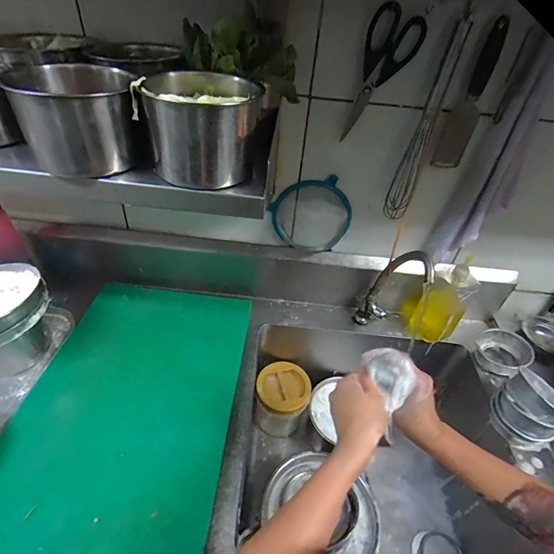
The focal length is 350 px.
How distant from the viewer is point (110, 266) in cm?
87.1

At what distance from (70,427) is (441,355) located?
81.9 centimetres

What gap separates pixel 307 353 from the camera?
93.7cm

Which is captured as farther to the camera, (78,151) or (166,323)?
(166,323)

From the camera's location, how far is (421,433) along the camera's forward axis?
46.4 centimetres

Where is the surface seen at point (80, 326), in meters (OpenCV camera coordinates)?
(-0.439, 0.110, 0.775)

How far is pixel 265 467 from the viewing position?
2.912 ft

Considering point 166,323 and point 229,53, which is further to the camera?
point 166,323

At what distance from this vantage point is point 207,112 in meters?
0.413

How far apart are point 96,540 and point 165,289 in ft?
1.739

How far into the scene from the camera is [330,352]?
0.920 metres

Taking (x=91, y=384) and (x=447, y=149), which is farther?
(x=447, y=149)

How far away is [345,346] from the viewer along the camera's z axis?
896 millimetres

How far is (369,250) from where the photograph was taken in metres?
0.830

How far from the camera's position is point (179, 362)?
724mm

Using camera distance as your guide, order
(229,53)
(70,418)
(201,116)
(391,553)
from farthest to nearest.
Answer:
(391,553), (70,418), (229,53), (201,116)

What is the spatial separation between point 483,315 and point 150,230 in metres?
0.875

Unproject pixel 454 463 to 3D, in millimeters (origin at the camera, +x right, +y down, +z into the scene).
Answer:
(226, 239, 450)

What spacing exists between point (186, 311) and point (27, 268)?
0.337m

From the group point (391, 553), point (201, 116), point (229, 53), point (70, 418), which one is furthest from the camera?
point (391, 553)

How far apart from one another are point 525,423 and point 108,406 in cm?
74.4

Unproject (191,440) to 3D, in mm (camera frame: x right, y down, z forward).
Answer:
(-148, 284, 605)

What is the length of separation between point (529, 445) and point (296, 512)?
0.537 m
